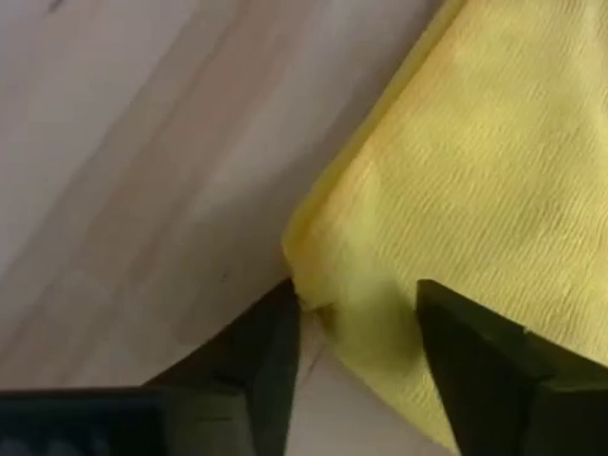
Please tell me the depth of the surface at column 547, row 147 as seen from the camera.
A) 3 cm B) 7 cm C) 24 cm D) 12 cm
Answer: D
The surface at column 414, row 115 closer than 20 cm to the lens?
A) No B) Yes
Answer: B
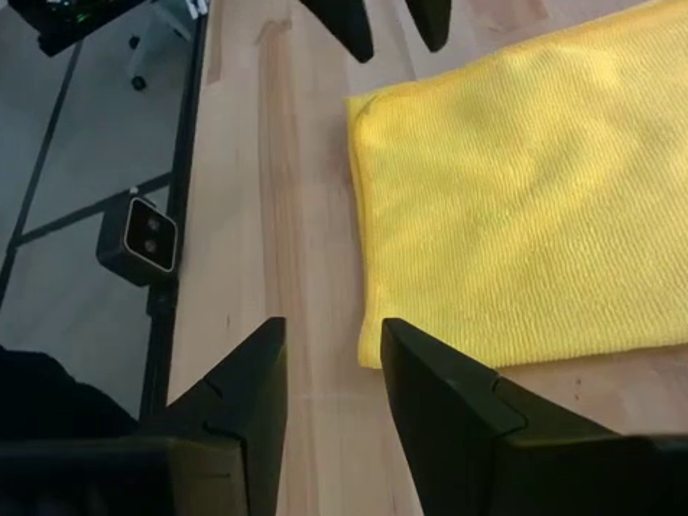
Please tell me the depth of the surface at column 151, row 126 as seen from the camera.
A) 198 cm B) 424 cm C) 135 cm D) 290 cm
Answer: A
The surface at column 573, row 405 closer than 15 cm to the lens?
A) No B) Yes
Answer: A
